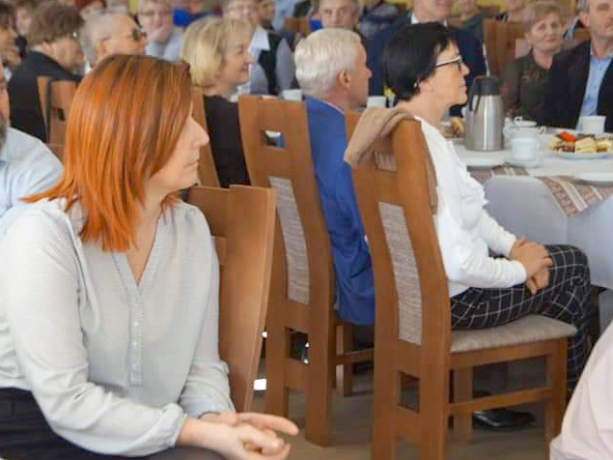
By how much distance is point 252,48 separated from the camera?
603 centimetres

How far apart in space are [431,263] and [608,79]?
2.38 meters

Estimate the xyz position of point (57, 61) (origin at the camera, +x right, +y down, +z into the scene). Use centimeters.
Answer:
(-104, -71, 510)

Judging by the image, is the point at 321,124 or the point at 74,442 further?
the point at 321,124

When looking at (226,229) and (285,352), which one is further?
(285,352)

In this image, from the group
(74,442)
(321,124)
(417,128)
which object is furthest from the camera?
(321,124)

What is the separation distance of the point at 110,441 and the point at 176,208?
0.43 meters

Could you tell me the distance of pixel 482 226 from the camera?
3234 mm

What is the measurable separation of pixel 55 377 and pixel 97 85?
460 millimetres

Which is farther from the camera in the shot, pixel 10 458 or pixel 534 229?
pixel 534 229

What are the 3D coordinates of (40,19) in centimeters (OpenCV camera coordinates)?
(-113, -89, 515)

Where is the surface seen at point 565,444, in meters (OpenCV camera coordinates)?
(0.48, 0.40, 2.31)

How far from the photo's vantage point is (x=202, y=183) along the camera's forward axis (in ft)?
13.0

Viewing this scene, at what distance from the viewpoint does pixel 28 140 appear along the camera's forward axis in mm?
2529

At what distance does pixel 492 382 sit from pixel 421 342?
0.77 meters

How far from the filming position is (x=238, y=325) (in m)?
2.12

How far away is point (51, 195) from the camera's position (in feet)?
6.50

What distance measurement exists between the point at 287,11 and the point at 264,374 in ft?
25.5

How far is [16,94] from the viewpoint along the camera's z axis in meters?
4.79

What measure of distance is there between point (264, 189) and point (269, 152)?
1.32 m

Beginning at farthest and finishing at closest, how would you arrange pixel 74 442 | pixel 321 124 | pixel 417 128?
pixel 321 124 > pixel 417 128 > pixel 74 442

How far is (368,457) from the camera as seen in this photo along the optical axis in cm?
341

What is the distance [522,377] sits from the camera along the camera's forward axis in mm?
4042
